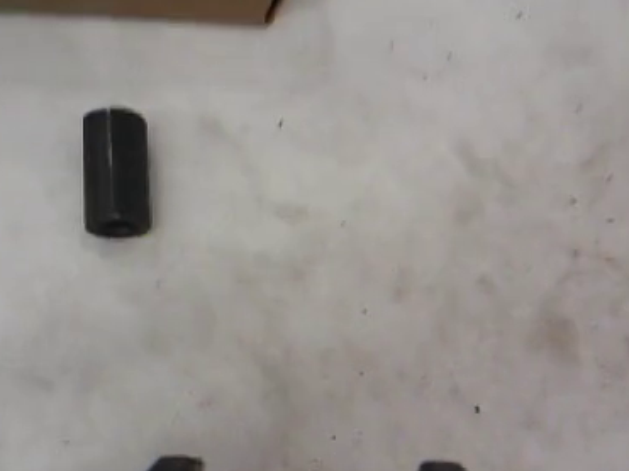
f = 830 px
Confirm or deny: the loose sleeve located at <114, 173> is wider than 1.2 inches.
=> no
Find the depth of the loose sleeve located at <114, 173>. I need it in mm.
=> 221 millimeters
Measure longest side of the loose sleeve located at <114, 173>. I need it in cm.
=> 3.5 centimeters
